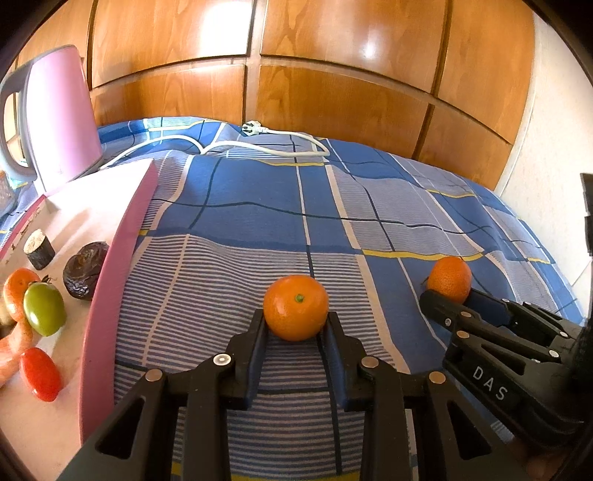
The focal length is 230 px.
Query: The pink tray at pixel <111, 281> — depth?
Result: 0.097 m.
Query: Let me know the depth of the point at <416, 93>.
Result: 0.340 m.
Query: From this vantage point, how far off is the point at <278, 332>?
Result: 0.103 m.
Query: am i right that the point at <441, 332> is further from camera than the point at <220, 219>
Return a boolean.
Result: False
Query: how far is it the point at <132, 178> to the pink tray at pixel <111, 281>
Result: 0.157 m.
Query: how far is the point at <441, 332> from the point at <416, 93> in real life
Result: 0.483 m.
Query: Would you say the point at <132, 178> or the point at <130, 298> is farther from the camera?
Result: The point at <132, 178>.
